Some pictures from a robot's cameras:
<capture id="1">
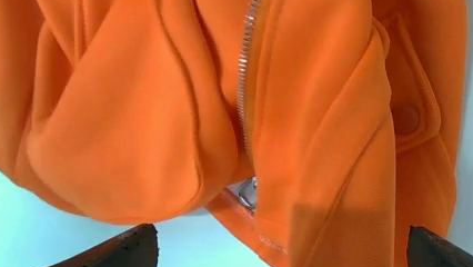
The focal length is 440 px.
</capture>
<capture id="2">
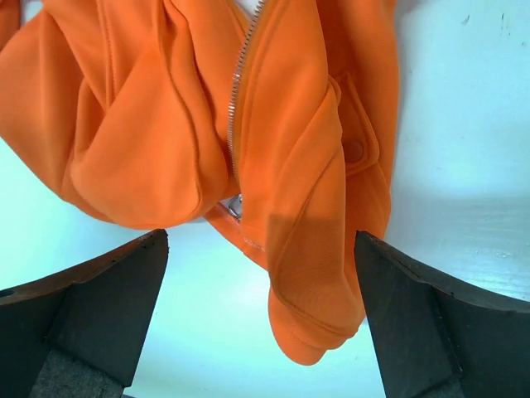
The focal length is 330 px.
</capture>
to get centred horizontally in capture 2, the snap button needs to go left.
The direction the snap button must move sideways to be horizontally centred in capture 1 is left.
